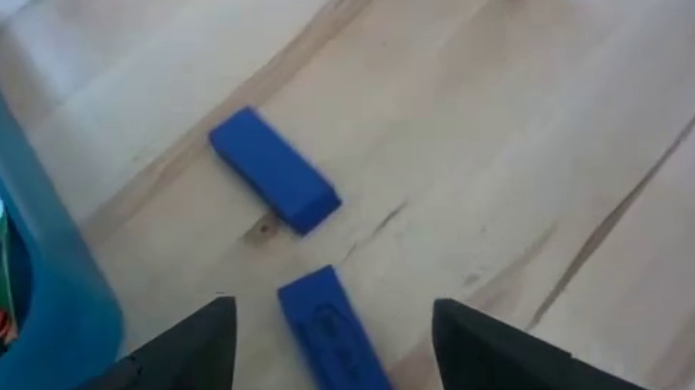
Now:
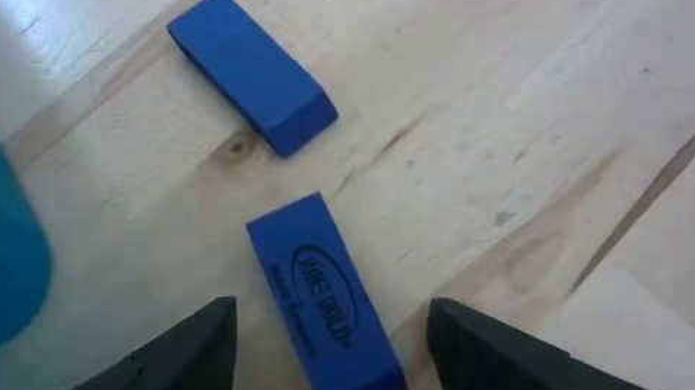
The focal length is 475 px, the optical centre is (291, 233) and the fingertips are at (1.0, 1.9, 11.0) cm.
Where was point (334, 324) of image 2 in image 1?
[346, 365]
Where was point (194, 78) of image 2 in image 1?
[229, 172]
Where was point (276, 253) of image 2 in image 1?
[300, 313]
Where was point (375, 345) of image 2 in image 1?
[377, 380]
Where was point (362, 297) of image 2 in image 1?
[366, 343]
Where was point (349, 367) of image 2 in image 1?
out of view
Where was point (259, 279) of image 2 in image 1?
[287, 334]
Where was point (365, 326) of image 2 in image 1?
[369, 366]
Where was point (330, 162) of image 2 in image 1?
[338, 238]
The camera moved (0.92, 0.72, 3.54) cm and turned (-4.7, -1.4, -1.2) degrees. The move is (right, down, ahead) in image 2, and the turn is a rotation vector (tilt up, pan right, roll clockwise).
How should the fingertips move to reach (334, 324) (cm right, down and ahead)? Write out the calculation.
Same point in image 1: (346, 365)
Lens distortion: small
Without the rotation = (346, 365) rotated by (4.7, 1.4, 1.2) degrees = (354, 325)
Shift in x = 354 - 334 = 20 px
Pixels from centre = 354 - 291 = 63 px
Depth = (focal length * move right - pixels from centre * move ahead) / shift = (475 * 0.92 - 63 * 3.54) / 20 = (437 - 223.02) / 20 = 213.98 / 20 = 10.7 cm
Right of the camera = (x - centre x) * depth / focal length = (334 - 291) * 10.7 / 475 = 1.0 cm
Down from the camera = (y - centre y) * depth / focal length = (324 - 233) * 10.7 / 475 = 2.0 cm
Offset = (right, down, depth) - fingertips = (1.0, 2.0, 10.7) - (1.0, 1.9, 11.0) = (0.0, 0.1, -0.3) cm
Between the fingers? yes
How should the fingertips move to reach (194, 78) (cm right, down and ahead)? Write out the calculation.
Same point in image 1: (229, 172)
Lens distortion: small
Without the rotation = (229, 172) rotated by (4.7, 1.4, 1.2) degrees = (242, 131)
Shift in y = 131 - 78 = 53 px
Pixels from centre = 131 - 233 = -102 px
Depth = (focal length * move down - pixels from centre * move ahead) / shift = (475 * 0.72 - (-102) * 3.54) / 53 = (342 - (-361.08)) / 53 = 703.08 / 53 = 13.3 cm
Right of the camera = (x - centre x) * depth / focal length = (194 - 291) * 13.3 / 475 = -2.7 cm
Down from the camera = (y - centre y) * depth / focal length = (78 - 233) * 13.3 / 475 = -4.3 cm
Offset = (right, down, depth) - fingertips = (-2.7, -4.3, 13.3) - (1.0, 1.9, 11.0) = (-3.7, -6.2, 2.3) cm
Between the fingers? no
